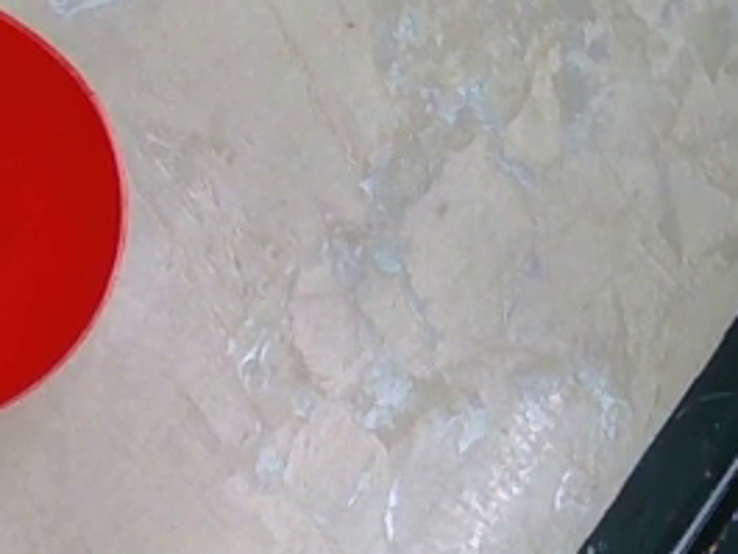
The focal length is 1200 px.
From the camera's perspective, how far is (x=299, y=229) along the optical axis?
0.40 m

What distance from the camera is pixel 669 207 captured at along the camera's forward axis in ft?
1.44

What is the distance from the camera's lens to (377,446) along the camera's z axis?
397mm

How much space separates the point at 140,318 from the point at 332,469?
8.0 cm

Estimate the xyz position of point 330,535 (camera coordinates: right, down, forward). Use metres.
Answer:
(-0.013, 0.085, 0.389)

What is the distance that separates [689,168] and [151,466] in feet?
0.71

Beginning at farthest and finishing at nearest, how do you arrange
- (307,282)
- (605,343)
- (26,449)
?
(605,343) → (307,282) → (26,449)

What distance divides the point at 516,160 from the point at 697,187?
2.71 inches

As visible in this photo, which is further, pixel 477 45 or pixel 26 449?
pixel 477 45

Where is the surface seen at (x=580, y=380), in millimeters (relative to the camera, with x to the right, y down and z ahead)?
(72, 36, 420)

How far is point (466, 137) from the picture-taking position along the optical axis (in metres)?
0.42

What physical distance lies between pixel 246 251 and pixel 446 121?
0.08 m

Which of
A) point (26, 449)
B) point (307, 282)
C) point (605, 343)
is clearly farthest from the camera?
point (605, 343)

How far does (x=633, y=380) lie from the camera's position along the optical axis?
425mm

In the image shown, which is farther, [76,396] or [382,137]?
[382,137]

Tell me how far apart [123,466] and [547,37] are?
20.9cm

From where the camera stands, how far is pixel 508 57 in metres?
0.43

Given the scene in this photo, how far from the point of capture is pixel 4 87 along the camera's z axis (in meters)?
0.24

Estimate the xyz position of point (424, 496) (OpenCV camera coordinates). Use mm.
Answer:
(18, 74, 399)

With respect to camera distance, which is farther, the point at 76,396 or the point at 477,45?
the point at 477,45

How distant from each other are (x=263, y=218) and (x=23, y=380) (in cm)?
18.8

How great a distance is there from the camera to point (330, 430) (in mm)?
394

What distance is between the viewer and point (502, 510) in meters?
0.41
